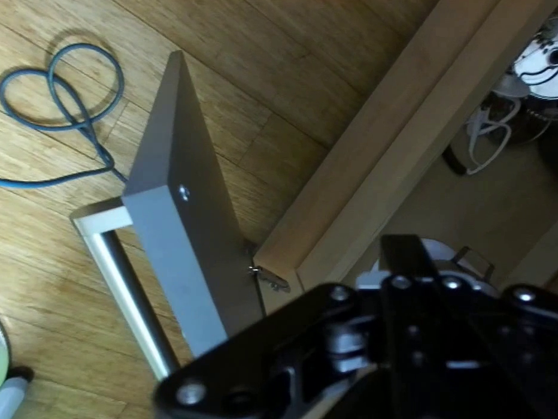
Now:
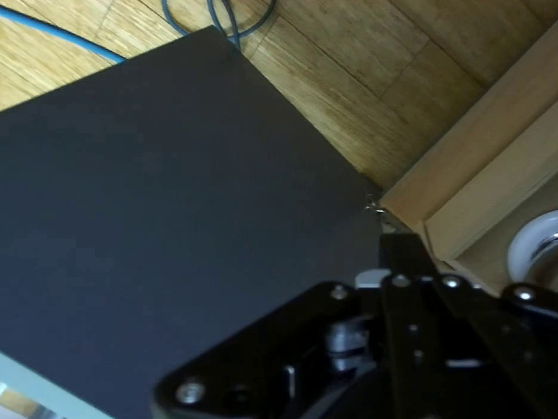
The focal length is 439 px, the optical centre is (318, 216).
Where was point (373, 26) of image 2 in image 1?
[222, 105]
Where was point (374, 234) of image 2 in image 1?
[252, 293]
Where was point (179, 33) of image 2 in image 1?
[22, 124]
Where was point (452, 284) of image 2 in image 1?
on the gripper
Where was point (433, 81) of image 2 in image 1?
[282, 146]
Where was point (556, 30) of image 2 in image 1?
[370, 104]
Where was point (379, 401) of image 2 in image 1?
on the gripper
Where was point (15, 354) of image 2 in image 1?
out of view
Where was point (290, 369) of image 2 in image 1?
on the gripper
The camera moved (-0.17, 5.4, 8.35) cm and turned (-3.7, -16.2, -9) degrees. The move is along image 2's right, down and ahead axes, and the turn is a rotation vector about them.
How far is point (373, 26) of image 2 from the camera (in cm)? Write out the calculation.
Match in image 1: (222, 105)
Lens distortion: small
Without the rotation = (222, 105) rotated by (3.7, 16.2, 9) degrees = (367, 72)
Shift in y = 72 − 26 = 46 px
Pixels from centre = 72 − 216 = -144 px
Depth = (focal length × move down − pixels from centre × move ahead) ÷ shift = (439 × 5.4 − (-144) × 8.35) ÷ 46 = (2370.6 − (-1202.4)) ÷ 46 = 3573 ÷ 46 = 77.7 cm
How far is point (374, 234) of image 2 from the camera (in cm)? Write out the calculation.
Match in image 1: (252, 293)
Lens distortion: small
Without the rotation = (252, 293) rotated by (3.7, 16.2, 9) degrees = (368, 262)
Shift in y = 262 − 234 = 28 px
Pixels from centre = 262 − 216 = 46 px
Depth = (focal length × move down − pixels from centre × move ahead) ÷ shift = (439 × 5.4 − 46 × 8.35) ÷ 28 = (2370.6 − 384.1) ÷ 28 = 1986.5 ÷ 28 = 70.9 cm
